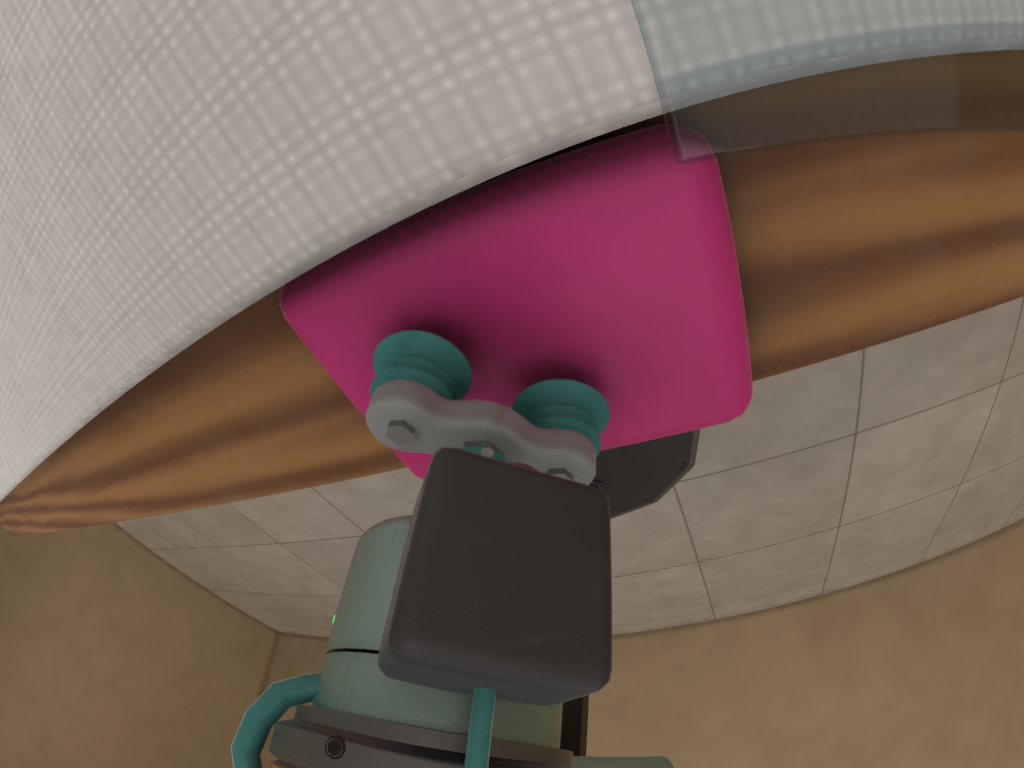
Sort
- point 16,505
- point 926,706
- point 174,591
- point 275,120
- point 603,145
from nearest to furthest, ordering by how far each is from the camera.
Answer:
point 275,120 < point 603,145 < point 16,505 < point 926,706 < point 174,591

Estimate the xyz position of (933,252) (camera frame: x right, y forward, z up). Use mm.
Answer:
(171, 135, 53)

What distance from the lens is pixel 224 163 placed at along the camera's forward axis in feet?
0.316

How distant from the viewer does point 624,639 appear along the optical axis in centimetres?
235.6

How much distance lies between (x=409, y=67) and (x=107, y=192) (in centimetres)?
10.5

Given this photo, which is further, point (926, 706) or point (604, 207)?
point (926, 706)

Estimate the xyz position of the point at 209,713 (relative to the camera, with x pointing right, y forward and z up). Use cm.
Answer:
(-231.7, 251.7, -252.3)

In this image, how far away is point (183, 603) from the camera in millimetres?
2739

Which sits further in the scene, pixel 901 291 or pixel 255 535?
pixel 255 535

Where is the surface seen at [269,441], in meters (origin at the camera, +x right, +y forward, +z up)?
(-0.144, 0.258, -0.034)

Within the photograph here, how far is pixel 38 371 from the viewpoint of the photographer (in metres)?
0.166

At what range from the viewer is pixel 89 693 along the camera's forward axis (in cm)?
175.7

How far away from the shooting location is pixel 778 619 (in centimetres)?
201.8

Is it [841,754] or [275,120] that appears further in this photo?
[841,754]

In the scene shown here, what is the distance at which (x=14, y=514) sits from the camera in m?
0.640

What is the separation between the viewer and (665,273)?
133 millimetres

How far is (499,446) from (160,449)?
303 millimetres

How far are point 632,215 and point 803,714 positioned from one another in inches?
101.94

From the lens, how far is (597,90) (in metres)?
0.082

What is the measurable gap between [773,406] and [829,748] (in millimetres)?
1839

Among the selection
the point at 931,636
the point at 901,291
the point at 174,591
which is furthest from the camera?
the point at 174,591

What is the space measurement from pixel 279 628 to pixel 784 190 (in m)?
4.381

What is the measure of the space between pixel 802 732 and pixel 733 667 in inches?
20.82
